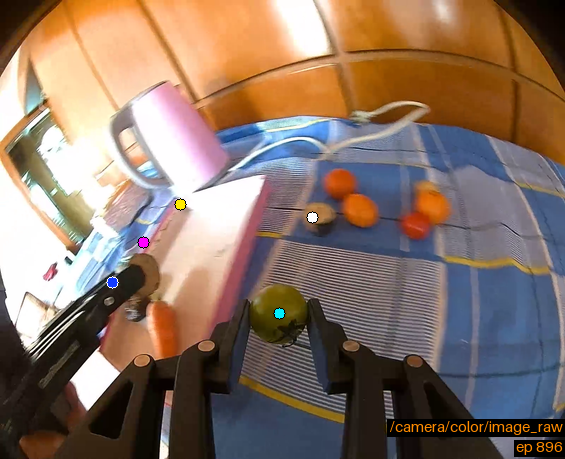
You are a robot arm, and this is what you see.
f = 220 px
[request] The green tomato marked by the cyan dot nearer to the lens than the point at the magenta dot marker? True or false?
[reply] true
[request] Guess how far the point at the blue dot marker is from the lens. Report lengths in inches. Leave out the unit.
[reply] 4.3
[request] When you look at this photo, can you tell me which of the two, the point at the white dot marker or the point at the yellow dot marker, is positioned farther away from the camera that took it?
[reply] point at the yellow dot marker
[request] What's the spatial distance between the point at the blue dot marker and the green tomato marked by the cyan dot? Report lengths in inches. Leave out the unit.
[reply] 4.3
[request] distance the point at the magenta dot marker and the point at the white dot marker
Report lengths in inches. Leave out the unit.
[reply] 14.0
